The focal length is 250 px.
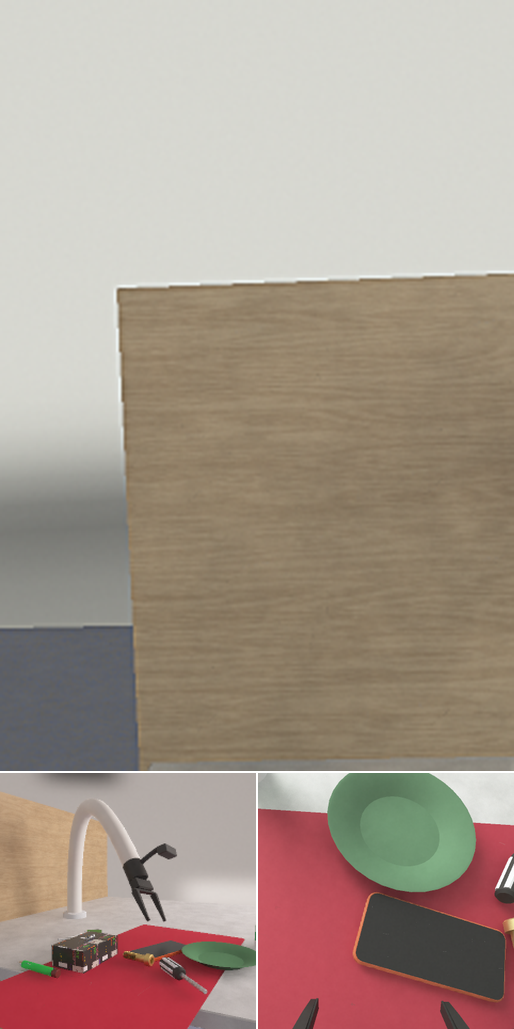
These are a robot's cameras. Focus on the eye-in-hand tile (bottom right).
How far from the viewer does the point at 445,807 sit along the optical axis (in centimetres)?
30.4

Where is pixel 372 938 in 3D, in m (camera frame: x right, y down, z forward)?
(-0.012, 0.034, 0.227)

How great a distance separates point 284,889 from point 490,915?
21.6cm

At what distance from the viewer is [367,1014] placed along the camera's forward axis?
0.210 meters

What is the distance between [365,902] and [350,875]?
3.2cm

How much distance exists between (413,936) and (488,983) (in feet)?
0.272

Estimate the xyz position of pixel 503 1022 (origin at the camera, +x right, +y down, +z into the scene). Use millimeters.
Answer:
(109, 114, 240)

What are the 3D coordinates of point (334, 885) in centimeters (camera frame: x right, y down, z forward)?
(-5.1, -1.5, 24.4)

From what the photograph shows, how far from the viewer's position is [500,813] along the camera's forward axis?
34.4 centimetres

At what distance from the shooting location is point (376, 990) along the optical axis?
219mm

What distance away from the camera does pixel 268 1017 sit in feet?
0.620

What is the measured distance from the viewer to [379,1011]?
21.4 cm

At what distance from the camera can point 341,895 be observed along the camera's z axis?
0.243 metres

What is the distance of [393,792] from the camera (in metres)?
0.300

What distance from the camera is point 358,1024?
0.205 metres
